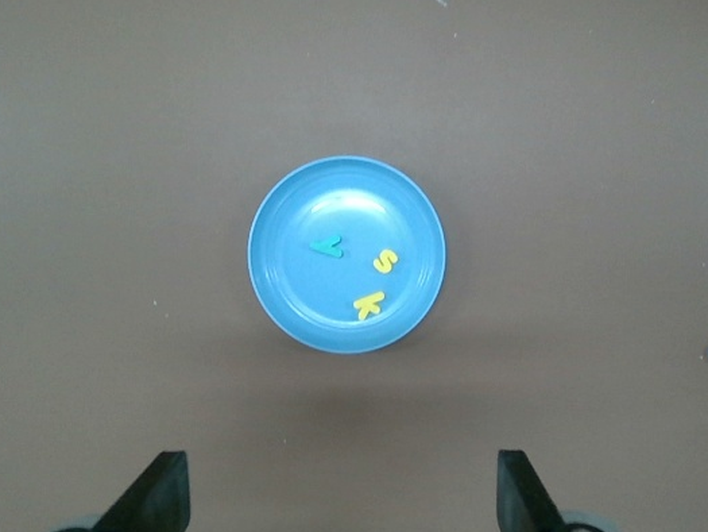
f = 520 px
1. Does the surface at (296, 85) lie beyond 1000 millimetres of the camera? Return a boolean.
False
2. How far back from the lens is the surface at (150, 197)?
553 millimetres
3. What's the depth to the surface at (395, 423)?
561 millimetres
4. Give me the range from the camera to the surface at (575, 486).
558 millimetres
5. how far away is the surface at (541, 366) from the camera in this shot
549 millimetres
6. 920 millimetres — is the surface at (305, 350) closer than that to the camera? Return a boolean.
True
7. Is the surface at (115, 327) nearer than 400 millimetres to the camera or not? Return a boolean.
False
